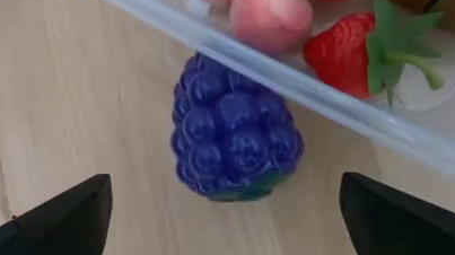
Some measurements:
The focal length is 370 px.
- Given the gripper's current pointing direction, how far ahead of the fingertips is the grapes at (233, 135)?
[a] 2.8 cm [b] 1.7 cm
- b
